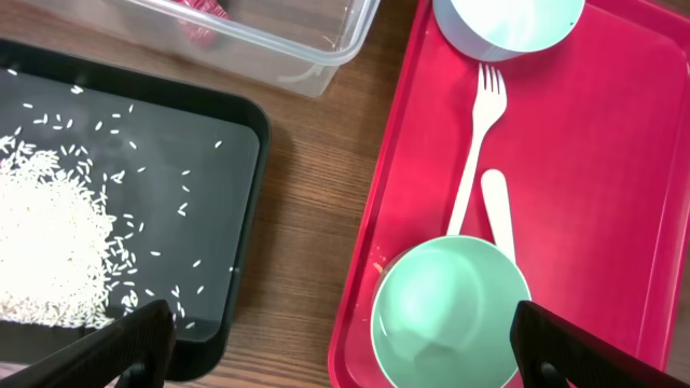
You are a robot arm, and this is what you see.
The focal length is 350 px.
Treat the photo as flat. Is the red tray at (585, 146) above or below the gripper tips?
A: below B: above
B
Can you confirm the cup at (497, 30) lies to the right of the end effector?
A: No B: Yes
B
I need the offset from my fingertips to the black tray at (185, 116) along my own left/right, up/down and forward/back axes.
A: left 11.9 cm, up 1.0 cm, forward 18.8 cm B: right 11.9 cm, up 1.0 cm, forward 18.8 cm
A
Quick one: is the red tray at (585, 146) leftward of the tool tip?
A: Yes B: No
B
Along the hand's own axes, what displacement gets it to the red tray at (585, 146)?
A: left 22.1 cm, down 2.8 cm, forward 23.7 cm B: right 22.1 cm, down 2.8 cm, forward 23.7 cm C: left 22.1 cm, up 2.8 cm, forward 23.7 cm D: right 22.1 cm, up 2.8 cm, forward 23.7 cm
B
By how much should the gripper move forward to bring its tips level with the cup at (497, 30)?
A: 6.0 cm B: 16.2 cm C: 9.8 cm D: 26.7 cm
D
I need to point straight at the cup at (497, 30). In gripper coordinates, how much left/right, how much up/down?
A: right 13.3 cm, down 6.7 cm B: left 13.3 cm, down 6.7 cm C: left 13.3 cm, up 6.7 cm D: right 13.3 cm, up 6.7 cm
D
